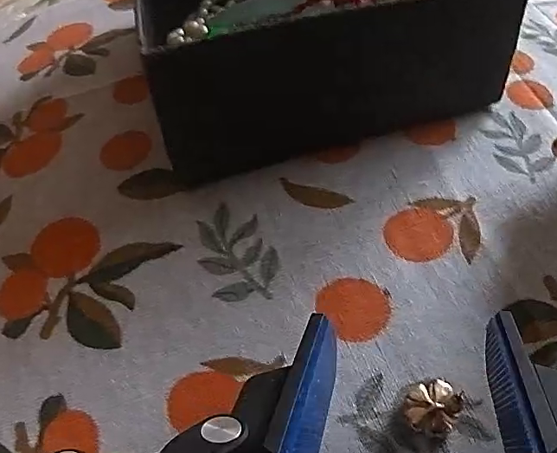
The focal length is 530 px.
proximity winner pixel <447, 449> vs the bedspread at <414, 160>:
pixel <447, 449>
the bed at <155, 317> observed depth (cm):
15.5
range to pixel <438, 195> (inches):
6.7
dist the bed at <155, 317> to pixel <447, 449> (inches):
3.5
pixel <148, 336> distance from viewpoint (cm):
15.1
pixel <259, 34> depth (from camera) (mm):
141
